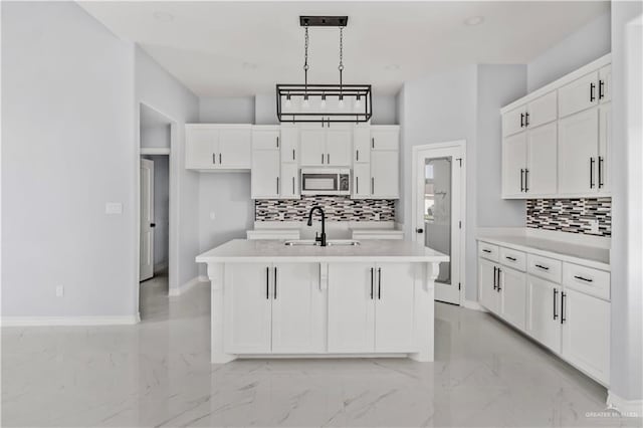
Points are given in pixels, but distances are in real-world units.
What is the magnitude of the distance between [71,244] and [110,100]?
62.1 inches

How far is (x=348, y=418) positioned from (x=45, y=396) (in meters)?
1.97

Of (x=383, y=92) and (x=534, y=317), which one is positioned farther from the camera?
(x=383, y=92)

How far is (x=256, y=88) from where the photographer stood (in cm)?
535

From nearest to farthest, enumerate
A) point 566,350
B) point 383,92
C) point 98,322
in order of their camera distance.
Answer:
point 566,350 → point 98,322 → point 383,92

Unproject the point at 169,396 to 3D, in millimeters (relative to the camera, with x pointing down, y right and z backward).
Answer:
(1190, -993, -2344)

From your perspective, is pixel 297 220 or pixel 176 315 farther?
pixel 297 220

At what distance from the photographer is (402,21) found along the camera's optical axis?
3318 millimetres

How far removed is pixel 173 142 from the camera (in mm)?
5098

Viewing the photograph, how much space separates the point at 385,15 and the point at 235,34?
148cm

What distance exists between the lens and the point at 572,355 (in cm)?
263

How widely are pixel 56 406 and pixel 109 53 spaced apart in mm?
3328

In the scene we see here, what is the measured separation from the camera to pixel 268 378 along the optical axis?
2594 mm

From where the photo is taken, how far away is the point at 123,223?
3.82 m

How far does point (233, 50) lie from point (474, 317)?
4011 millimetres

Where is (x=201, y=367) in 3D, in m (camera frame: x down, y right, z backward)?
(1.18, -0.92, -2.76)

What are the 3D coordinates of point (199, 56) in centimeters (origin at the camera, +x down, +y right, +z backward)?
(-183, -142, -418)

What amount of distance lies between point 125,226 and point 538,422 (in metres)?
3.91

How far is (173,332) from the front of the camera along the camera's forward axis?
11.6 ft

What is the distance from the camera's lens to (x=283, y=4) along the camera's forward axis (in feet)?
10.0

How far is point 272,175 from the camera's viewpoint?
5.38 m

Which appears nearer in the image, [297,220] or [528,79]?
[528,79]

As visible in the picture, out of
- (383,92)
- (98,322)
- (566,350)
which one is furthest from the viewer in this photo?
(383,92)
